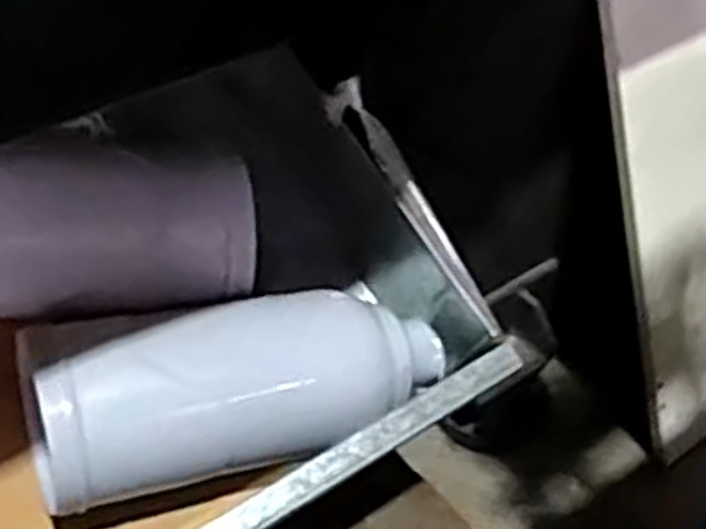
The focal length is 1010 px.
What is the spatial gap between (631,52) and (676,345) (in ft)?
1.215

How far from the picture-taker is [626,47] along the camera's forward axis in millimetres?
1040

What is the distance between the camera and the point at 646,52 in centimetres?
105.8

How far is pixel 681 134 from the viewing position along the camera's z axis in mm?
1134

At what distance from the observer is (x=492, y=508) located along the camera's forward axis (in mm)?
1217

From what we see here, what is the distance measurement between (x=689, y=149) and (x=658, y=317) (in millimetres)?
198

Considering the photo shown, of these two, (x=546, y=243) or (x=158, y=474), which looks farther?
(x=546, y=243)

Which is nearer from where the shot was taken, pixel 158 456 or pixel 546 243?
pixel 158 456

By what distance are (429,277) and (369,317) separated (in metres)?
0.142

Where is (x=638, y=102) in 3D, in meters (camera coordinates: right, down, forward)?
(0.304, -0.171, 1.062)

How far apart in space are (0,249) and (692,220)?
754 millimetres

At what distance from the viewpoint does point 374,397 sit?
901 millimetres

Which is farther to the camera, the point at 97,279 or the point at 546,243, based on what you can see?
the point at 546,243

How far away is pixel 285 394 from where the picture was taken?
87.3cm

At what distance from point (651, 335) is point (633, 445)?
0.188 m

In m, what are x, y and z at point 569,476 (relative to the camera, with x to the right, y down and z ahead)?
(0.277, 0.270, 1.254)

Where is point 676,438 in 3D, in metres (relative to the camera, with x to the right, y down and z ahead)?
(0.416, 0.223, 1.252)

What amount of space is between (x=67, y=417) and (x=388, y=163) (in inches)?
14.06

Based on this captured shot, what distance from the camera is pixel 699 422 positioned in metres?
1.264

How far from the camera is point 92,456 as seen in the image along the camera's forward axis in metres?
0.795

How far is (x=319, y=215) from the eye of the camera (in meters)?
1.025
